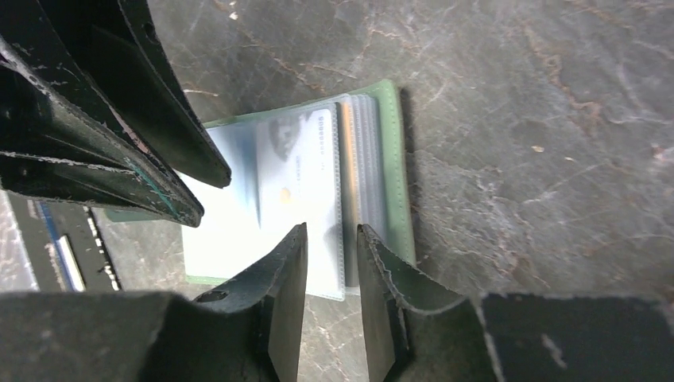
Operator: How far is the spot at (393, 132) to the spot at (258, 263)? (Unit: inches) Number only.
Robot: 3.8
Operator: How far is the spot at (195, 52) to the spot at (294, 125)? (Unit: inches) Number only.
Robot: 4.3
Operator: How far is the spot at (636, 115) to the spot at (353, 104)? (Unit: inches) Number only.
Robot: 4.2
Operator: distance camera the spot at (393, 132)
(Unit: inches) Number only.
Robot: 6.5
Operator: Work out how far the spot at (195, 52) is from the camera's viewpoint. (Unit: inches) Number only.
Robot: 9.0
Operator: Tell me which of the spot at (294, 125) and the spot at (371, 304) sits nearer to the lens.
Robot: spot at (371, 304)
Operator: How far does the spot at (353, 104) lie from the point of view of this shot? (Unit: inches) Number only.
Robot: 6.1
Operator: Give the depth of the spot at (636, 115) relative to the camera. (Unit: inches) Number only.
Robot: 4.9
